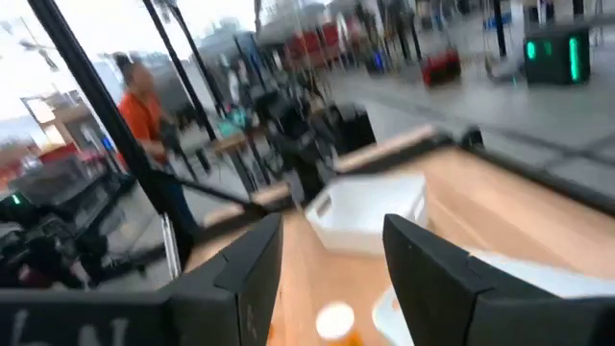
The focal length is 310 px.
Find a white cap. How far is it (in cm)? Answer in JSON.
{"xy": [336, 315], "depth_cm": 36.1}
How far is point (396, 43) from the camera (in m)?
4.791
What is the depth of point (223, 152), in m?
2.113
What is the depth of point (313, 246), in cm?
62.6
